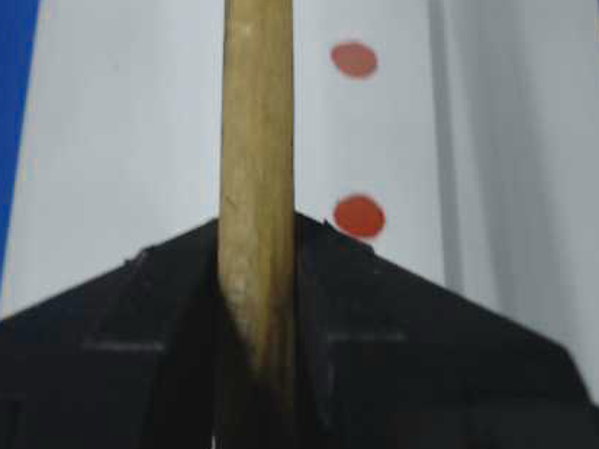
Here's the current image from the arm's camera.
Taking the point at [118, 301] as the closer one, how much farther is the point at [250, 71]? Reply in plain English.
Approximately 3.3 cm.
Is the point at [57, 199] more distant from the camera than 10 cm?
yes
Work out how far the point at [415, 136] is from the camera's viewpoint. Reply in plain English.
It's 31.9 cm away.
For the log: distance between the point at [118, 301] and the point at [415, 136]? Reply in plain English.
approx 23.4 cm
Roughly how far is the point at [42, 12] from the point at [428, 175] in the actual scene? Reply in plain English.
It comes to 14.6 cm.
If I'm looking through this camera, how far away is the point at [428, 175]? Reply in plain English.
Roughly 31.5 cm.
